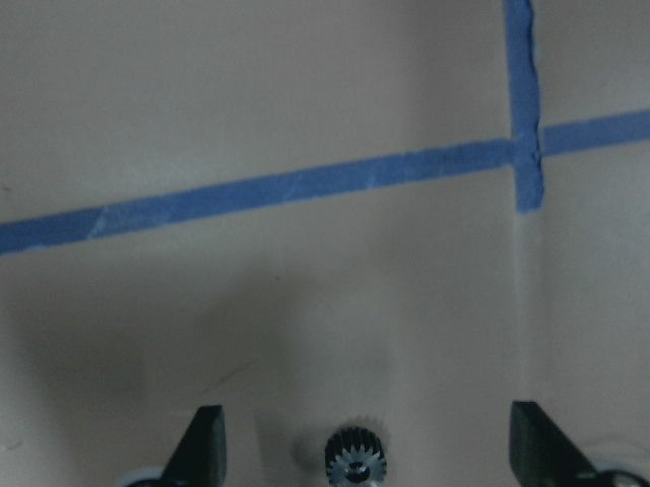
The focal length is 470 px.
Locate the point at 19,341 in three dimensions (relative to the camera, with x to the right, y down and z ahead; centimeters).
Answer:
(-10.4, 3.3, 15.9)

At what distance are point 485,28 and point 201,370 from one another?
0.147 metres

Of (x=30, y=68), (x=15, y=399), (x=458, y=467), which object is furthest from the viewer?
(x=458, y=467)

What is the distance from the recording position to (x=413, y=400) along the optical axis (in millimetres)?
176

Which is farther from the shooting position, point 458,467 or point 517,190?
point 458,467

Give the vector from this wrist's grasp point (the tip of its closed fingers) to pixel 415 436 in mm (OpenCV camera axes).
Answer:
(21, 16, 20)

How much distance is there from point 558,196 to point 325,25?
96mm

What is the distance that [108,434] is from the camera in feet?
0.559

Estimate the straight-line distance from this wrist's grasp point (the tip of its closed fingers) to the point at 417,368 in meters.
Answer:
0.027

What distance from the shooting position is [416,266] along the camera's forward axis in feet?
0.535

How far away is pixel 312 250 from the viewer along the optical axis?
159mm

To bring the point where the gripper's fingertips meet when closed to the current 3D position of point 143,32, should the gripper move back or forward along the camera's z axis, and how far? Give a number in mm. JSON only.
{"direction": "back", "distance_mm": 21}

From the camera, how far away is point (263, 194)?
0.153 m

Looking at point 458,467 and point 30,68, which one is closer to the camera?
point 30,68

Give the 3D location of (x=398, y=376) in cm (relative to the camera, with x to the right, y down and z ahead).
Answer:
(2.6, 4.8, 17.3)

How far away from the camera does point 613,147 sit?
0.520 feet

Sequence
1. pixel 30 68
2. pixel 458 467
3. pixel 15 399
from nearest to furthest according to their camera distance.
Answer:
1. pixel 30 68
2. pixel 15 399
3. pixel 458 467

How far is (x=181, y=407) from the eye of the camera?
17.0 centimetres

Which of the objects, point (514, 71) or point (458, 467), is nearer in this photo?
point (514, 71)

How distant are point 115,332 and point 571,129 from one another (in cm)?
16.8

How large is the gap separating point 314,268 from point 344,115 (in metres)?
0.051

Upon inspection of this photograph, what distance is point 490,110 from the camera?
0.499 ft

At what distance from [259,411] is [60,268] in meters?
0.084

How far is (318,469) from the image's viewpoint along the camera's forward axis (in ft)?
0.592

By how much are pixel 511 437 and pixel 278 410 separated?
0.080 meters

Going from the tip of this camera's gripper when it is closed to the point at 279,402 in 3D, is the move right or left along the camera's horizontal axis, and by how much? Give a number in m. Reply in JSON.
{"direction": "left", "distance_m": 0.030}

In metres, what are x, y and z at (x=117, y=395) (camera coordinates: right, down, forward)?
(-0.075, 0.053, 0.167)
